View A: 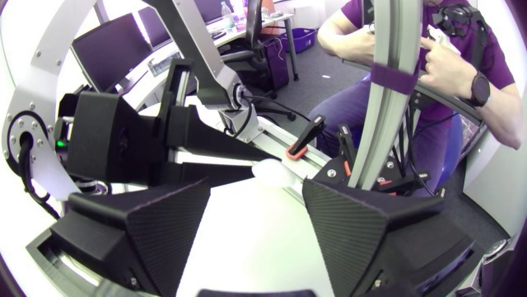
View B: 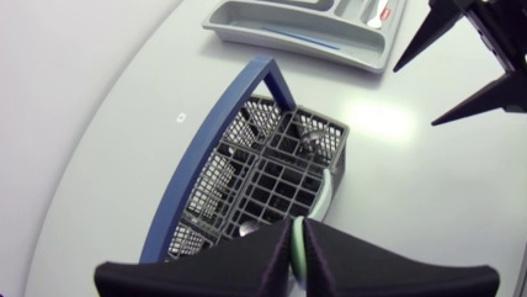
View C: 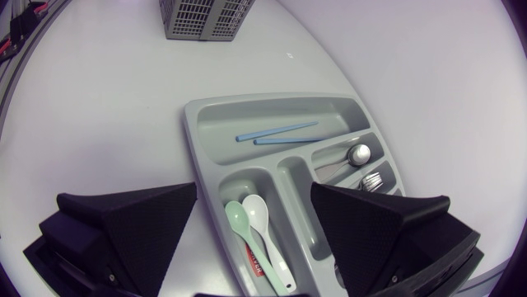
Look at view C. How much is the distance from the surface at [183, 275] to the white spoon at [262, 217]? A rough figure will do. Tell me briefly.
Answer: I'd say 0.11 m.
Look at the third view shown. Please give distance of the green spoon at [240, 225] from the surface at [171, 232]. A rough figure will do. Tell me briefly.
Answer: I get 0.12 m.
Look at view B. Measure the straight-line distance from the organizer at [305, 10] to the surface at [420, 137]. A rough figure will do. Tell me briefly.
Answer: I'd say 0.30 m.
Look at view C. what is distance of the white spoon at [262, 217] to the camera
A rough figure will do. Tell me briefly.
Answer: Estimated at 0.19 m.
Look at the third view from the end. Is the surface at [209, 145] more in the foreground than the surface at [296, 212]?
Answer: yes
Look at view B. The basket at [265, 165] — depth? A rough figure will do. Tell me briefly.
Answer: Somewhere near 0.28 m.
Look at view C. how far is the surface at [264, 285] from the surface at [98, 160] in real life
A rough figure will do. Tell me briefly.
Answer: My estimate is 0.22 m.
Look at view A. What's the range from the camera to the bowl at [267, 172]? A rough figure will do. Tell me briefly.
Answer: The bowl at [267, 172] sits about 0.13 m away.
